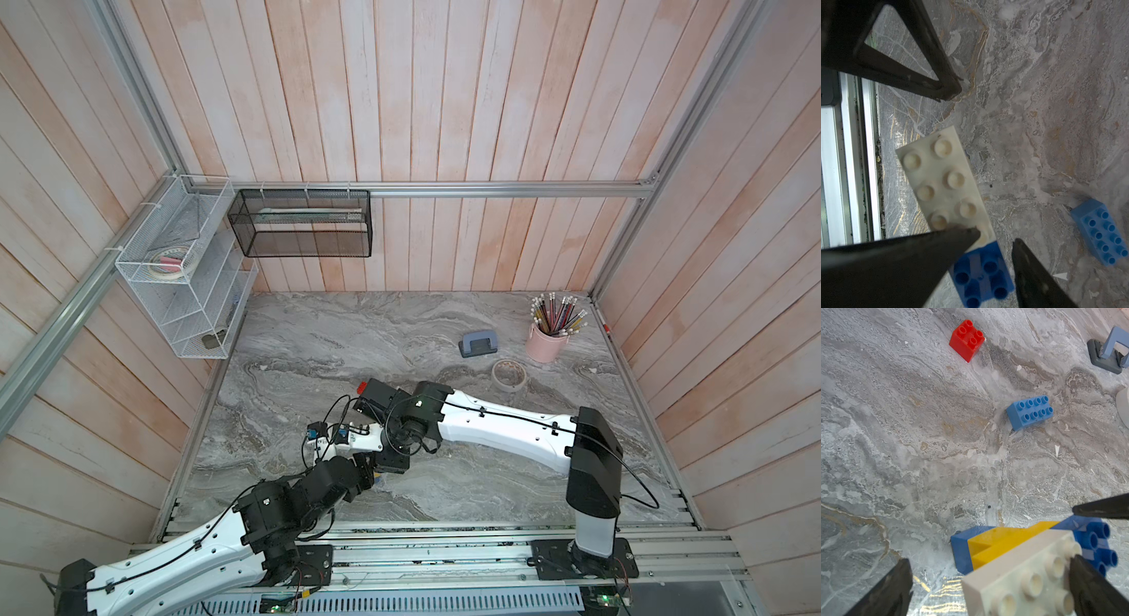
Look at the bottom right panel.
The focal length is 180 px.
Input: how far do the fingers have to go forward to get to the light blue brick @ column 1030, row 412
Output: 0.18 m
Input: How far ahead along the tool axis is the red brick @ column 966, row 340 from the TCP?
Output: 0.20 m
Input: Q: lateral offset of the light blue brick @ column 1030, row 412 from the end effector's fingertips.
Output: 0.05 m right
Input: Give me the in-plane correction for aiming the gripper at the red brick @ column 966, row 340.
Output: 0.03 m left / 0.11 m up
